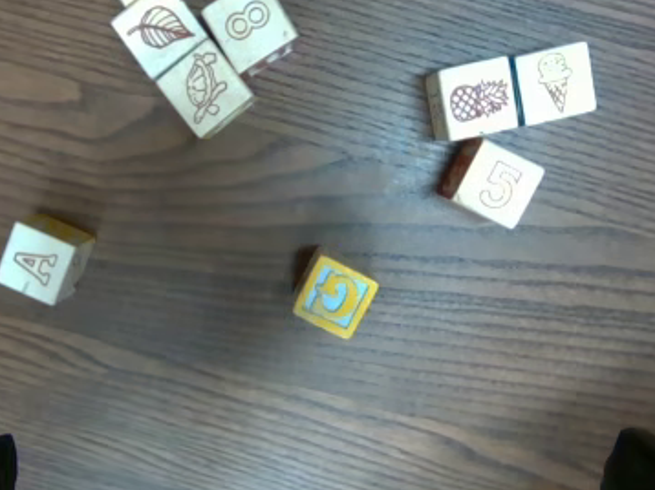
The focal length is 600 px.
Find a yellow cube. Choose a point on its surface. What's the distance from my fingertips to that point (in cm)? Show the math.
Where the fingertips would meet: at (280, 463), depth ≈ 9.5 cm
Yellow cube: at (339, 289), depth ≈ 26.5 cm
Forward = object depth - fingertip depth = 26.5 - 9.5 = 17.0 cm
Right of the fingertips ≈ 2.5 cm
Down from the fingertips ≈ -1.7 cm
Distance = √(forward² + right² + down²) = √(17.0² + 2.5² + (-1.7)²) = 17.3 cm
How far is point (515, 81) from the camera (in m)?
0.25
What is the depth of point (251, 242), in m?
0.29
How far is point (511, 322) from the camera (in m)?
0.30
